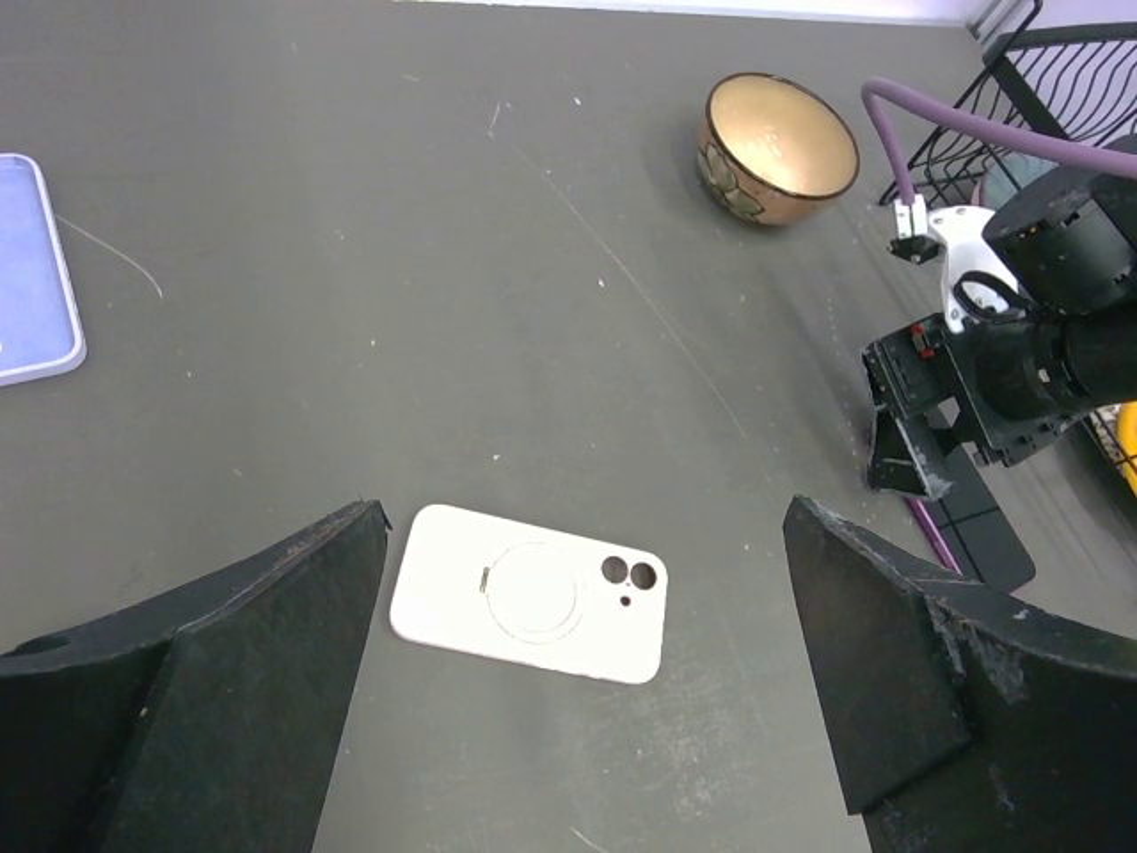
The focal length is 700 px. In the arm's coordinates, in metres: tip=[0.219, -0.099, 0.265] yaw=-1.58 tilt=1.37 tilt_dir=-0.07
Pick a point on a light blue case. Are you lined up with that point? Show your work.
Light blue case: pixel (41, 333)
Going straight down, the gripper lands at: (461, 682)
Error right in the picture ≈ -0.248 m
Error up in the picture ≈ 0.172 m
Picture right, in the arm's axes = (cos(yaw), sin(yaw)) = (cos(-1.58), sin(-1.58)) = (-0.009, -1.000)
Picture up, in the arm's axes = (-sin(yaw), cos(yaw)) = (1.000, -0.009)
Move = error right × picture right + error up × picture up = -0.248 × (-0.009, -1.000) + 0.172 × (1.000, -0.009) = (0.174, 0.246) m
Goal = tip + move = (0.219, -0.099) + (0.174, 0.246) = (0.393, 0.147) m
Distance to move = √(0.174² + 0.246²) = 0.301 m
Lined up (within 0.02 m)? 0.301 ≥ 0.02, so no
